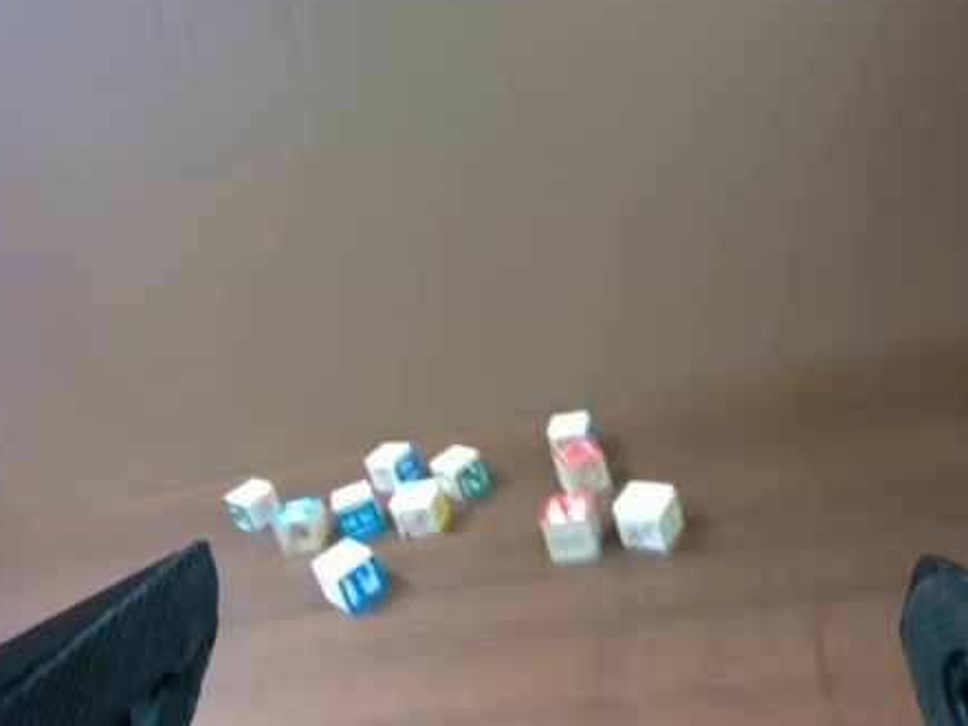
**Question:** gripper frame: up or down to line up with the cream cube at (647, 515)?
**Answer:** Down

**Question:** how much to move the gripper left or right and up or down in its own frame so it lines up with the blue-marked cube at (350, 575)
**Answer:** 13.6 cm left; 26.3 cm down

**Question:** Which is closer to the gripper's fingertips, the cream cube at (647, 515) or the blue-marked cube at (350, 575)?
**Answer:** Nearer: the cream cube

